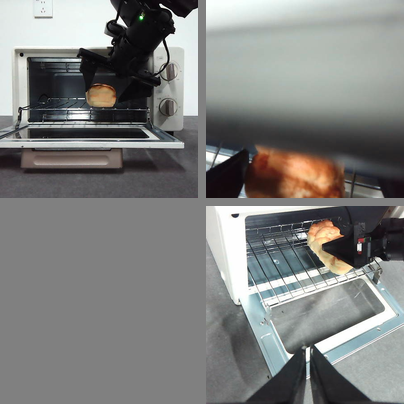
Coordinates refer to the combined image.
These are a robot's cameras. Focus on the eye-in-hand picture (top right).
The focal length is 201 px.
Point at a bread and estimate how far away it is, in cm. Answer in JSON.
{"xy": [298, 183], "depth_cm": 9.4}
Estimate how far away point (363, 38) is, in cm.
11.9
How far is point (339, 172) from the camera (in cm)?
9.6
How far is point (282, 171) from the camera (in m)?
0.098
